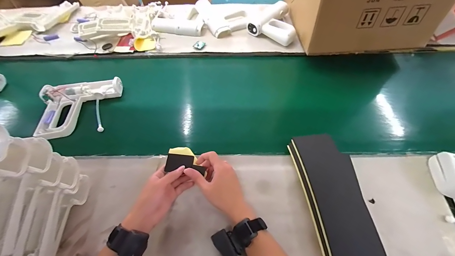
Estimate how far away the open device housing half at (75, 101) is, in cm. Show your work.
Edge pixels: (39, 96), (123, 86)
Actual size ≈ 24.4 cm
Size in the image = √((123 - 39)² + (96 - 86)²) = 85 px
Focal length ≈ 200 px
Depth = focal length · actual size / size in the image = 200 · 24.4 / 85 = 57.4 cm
